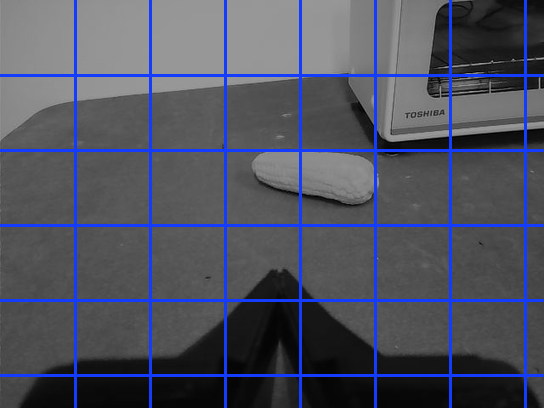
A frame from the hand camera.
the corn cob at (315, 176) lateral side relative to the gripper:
right
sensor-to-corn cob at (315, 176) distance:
14.1 in
